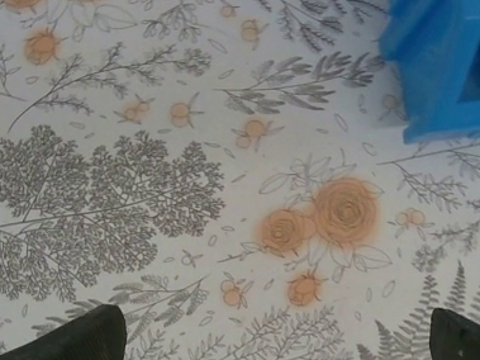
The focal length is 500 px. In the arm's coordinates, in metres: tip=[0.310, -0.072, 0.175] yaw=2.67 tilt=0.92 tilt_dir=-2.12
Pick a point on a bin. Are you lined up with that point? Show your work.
Bin: pixel (428, 27)
Spot straight below the gripper: (253, 297)
Offset right in the image ~ 0.087 m
Offset up in the image ~ 0.140 m
Image right, in the arm's axes = (cos(yaw), sin(yaw)) = (cos(2.67), sin(2.67)) = (-0.891, 0.454)
Image up, in the arm's axes = (-sin(yaw), cos(yaw)) = (-0.454, -0.891)
Move = offset right * image right + offset up * image up = 0.087 * (-0.891, 0.454) + 0.140 * (-0.454, -0.891) = (-0.141, -0.085) m
Goal = tip + move = (0.310, -0.072) + (-0.141, -0.085) = (0.169, -0.157) m
Length of the move = sqrt((-0.141)**2 + (-0.085)**2) = 0.165 m
Lined up (within 0.02 m)? 0.165 >= 0.02, so no
